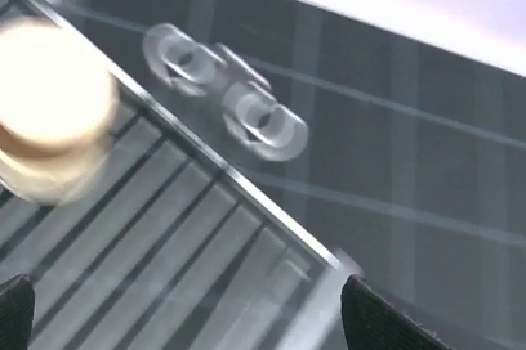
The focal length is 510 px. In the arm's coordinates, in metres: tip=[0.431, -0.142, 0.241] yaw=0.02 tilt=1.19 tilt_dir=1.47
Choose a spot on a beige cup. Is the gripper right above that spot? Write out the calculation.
Beige cup: pixel (44, 85)
Going straight down, the gripper lands at: (94, 346)
Gap right in the image ≈ -0.048 m
Gap up in the image ≈ 0.120 m
Image right, in the arm's axes = (cos(yaw), sin(yaw)) = (cos(0.02), sin(0.02)) = (1.000, 0.020)
Image up, in the arm's axes = (-sin(yaw), cos(yaw)) = (-0.020, 1.000)
Move = gap right × image right + gap up × image up = -0.048 × (1.000, 0.020) + 0.120 × (-0.020, 1.000) = (-0.050, 0.119) m
Goal = tip + move = (0.431, -0.142) + (-0.050, 0.119) = (0.381, -0.023) m
Length of the move = √((-0.050)² + 0.119²) = 0.129 m
Lined up (within 0.02 m)? 0.129 ≥ 0.02, so no
